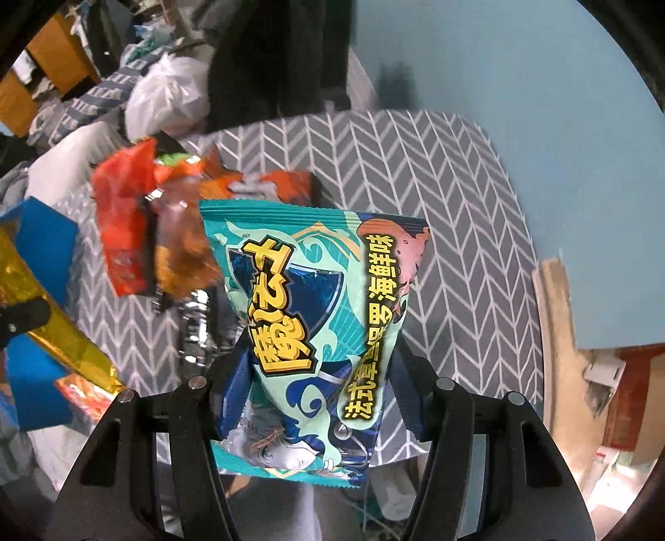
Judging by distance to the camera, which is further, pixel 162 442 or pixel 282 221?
pixel 162 442

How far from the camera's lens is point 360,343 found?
0.293 ft

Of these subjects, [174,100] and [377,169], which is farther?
[174,100]

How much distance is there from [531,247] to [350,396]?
0.330 meters

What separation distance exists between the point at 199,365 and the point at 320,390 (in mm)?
158

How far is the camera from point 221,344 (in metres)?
0.203

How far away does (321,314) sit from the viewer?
0.290 ft

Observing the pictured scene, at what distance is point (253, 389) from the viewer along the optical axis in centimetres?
9.4

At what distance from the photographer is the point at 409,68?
17.41 inches

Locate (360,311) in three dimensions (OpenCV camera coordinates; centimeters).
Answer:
(1.4, 1.5, 8.9)

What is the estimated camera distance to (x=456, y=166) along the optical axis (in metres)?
0.284

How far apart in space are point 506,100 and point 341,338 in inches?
15.82

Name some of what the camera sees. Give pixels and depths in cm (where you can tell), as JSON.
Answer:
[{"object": "orange packet", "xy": [182, 254]}, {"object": "bench", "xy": [457, 199], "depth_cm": 27.2}, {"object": "teal snack bag", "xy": [315, 324], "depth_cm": 8.8}, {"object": "red packet", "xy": [124, 233]}]

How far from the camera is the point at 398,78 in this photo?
505mm

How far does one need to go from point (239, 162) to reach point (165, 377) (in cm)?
26.4

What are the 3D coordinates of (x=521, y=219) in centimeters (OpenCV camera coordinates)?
(27.5, -6.8, 26.9)

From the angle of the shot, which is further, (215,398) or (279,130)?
(279,130)

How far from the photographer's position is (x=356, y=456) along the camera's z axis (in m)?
0.093
